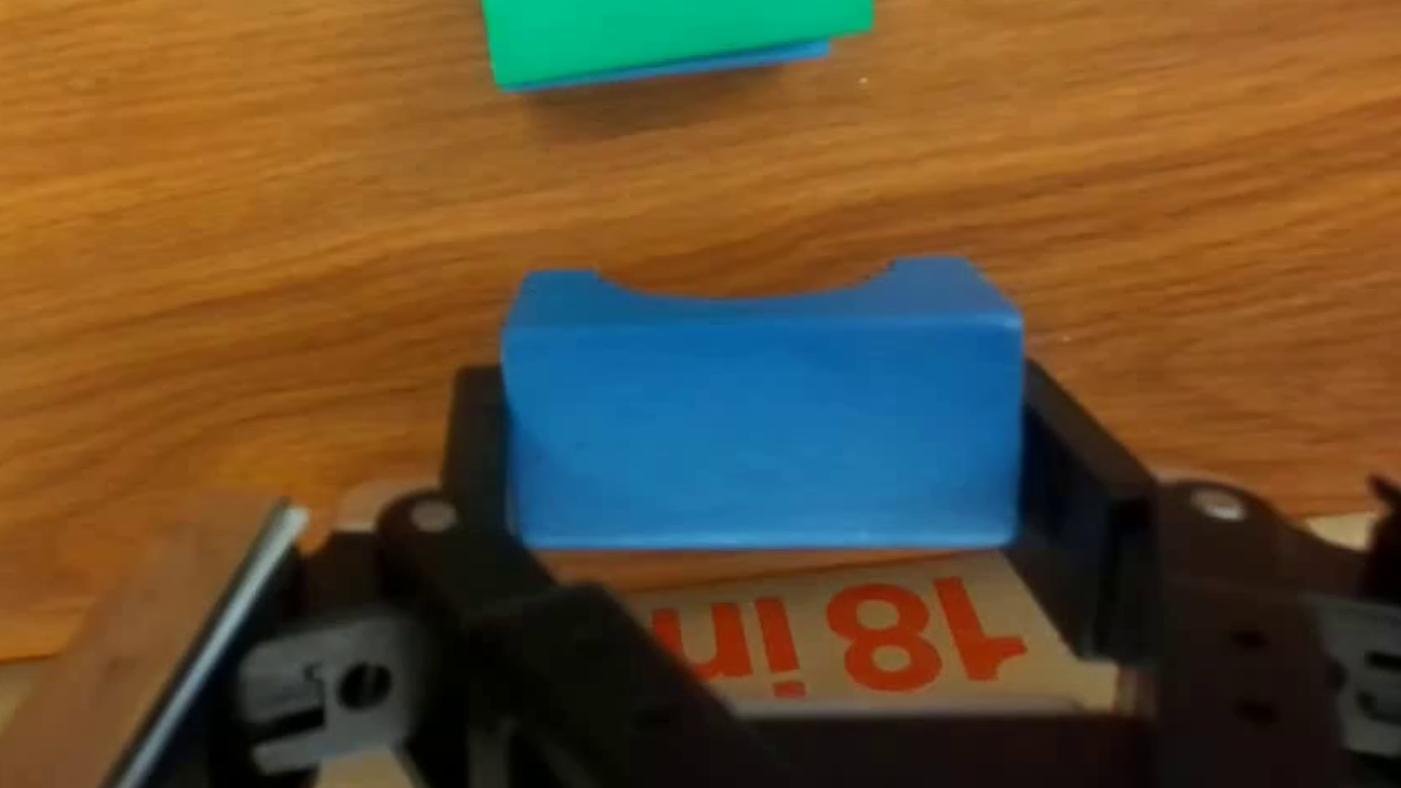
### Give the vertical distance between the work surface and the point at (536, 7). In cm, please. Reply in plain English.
It's 5.9cm up.

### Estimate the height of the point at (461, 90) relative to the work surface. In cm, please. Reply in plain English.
It's 0.0cm up.

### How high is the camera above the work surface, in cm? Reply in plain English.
It's 25.9cm up.

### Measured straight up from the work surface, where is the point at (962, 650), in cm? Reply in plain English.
Its height is 2.9cm.

